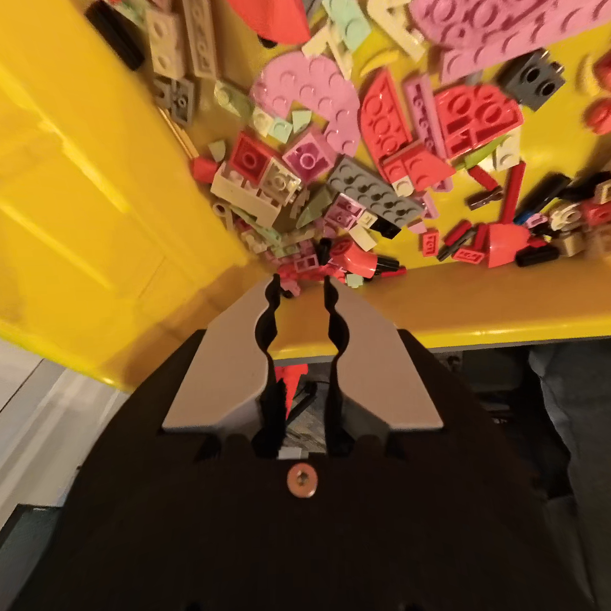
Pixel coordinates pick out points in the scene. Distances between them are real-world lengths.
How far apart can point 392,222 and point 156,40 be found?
0.388ft

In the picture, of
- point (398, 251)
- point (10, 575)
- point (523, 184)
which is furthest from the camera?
point (10, 575)

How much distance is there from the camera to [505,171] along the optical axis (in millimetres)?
115

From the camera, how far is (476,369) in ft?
1.545

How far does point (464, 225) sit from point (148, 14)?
0.151 m

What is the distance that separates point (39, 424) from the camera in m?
1.601

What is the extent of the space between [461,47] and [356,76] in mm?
33

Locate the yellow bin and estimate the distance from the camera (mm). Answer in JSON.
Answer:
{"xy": [99, 198], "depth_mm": 85}

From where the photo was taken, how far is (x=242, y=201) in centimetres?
12.2

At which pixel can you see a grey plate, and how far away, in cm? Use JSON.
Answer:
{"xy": [370, 192], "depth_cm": 12.1}

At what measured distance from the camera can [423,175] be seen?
0.343 feet

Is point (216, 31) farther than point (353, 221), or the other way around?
point (353, 221)

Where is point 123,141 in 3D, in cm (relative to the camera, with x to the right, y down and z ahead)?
(-6.6, -5.9, 9.3)

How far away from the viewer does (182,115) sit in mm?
107

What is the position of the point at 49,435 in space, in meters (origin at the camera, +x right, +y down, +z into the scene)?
(-1.623, 0.825, 1.623)

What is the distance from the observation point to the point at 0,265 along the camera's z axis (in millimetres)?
64

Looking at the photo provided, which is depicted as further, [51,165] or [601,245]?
[601,245]

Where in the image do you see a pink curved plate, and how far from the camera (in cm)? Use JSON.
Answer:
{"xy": [307, 99], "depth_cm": 9.7}

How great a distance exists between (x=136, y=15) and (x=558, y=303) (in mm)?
206

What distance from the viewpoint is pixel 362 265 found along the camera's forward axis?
0.486 ft
